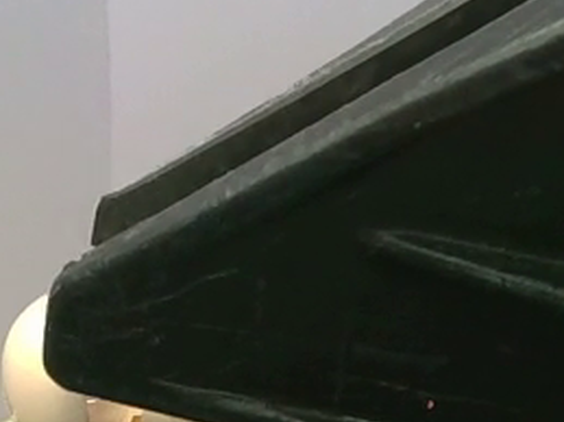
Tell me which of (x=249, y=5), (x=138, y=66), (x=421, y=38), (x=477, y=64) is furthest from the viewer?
(x=138, y=66)

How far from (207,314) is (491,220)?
2.9 centimetres

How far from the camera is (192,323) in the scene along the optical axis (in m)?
0.085

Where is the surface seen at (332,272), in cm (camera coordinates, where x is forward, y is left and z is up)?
(8.2, -0.5, -0.6)

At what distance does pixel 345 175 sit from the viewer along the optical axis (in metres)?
0.079

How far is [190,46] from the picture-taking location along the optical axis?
82.4 cm

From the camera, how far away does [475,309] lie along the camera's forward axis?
0.081m

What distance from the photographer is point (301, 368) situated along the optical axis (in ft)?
0.283

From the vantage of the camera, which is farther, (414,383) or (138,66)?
(138,66)

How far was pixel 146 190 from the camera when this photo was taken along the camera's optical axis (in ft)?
0.345

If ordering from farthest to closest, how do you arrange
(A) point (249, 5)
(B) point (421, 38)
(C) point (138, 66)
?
(C) point (138, 66) > (A) point (249, 5) > (B) point (421, 38)

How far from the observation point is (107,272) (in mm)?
84

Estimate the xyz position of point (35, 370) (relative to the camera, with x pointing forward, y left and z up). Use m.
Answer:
(0.103, 0.030, -0.020)

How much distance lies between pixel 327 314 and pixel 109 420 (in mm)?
42

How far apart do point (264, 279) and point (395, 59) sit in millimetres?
32

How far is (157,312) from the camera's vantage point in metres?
0.085

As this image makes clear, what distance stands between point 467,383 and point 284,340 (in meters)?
0.019

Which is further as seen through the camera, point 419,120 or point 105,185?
point 105,185

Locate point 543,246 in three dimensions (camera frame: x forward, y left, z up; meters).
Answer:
(0.079, -0.024, -0.003)

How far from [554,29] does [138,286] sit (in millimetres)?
45

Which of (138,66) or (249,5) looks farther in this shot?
(138,66)

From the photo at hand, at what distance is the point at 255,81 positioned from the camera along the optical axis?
0.794 m
